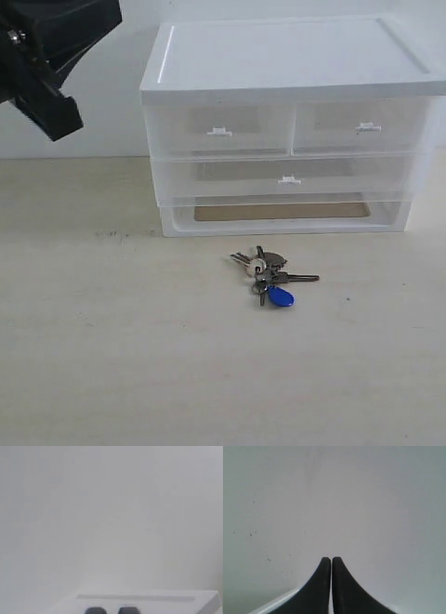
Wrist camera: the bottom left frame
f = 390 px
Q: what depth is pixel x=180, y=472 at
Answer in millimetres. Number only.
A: 875
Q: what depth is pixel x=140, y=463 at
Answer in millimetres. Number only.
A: 762
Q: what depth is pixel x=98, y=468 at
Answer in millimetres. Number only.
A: 672
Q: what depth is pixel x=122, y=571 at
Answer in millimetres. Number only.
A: 704
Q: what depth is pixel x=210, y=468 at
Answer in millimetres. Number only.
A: 981
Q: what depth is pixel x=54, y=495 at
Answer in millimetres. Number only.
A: 595
